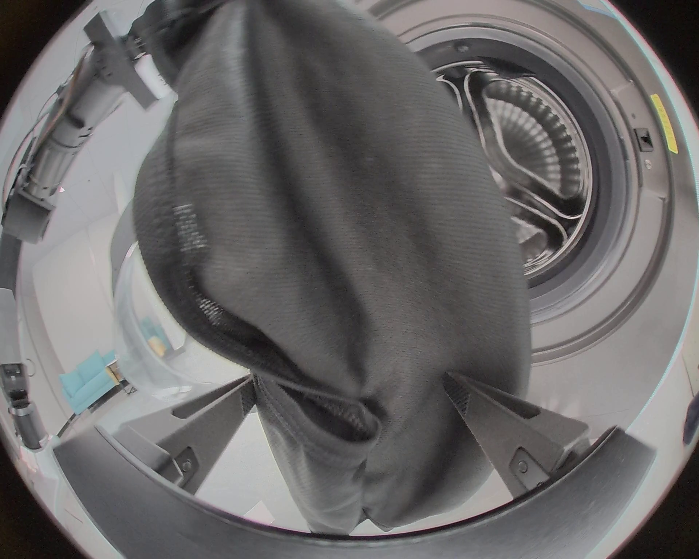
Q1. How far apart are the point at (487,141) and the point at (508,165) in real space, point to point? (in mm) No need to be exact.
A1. 68

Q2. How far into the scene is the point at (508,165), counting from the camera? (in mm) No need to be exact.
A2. 282

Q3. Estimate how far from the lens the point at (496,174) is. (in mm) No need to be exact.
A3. 308

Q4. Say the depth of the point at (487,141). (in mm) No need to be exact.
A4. 284

